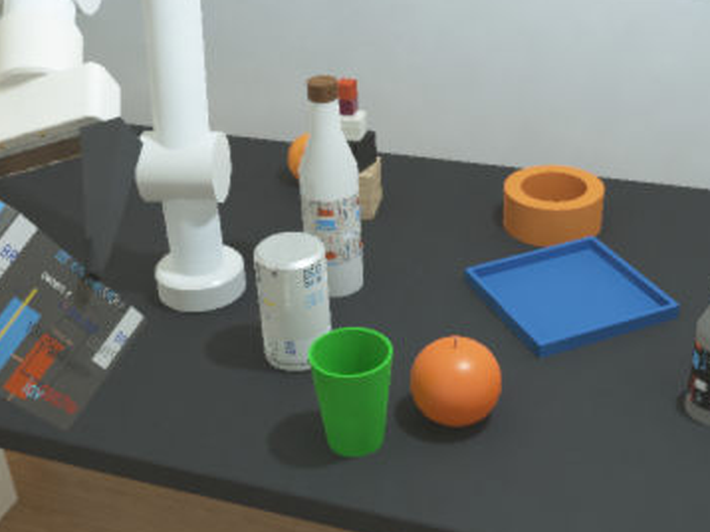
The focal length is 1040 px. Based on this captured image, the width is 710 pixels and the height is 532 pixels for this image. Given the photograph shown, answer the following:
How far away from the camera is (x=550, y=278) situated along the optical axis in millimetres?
1112

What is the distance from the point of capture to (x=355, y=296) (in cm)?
110.6

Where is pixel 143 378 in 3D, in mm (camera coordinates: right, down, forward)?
(-204, 108, 1001)

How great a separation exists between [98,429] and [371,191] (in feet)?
1.496

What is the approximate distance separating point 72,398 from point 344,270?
15.93 inches

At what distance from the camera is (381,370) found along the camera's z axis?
0.842 meters

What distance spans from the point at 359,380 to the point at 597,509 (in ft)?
0.707

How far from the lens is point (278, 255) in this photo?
0.948 m

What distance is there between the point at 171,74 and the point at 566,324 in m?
0.458

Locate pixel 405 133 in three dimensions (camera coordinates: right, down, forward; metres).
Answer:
(0.076, -0.197, 1.552)

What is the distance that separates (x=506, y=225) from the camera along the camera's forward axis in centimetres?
120.7

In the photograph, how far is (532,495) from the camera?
83.9cm

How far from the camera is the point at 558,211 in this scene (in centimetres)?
115.0

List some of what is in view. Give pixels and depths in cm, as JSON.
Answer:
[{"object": "tray", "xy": [570, 296], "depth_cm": 108.0}, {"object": "cup", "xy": [352, 396], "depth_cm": 84.5}]

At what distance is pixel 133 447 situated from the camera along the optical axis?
0.914 metres
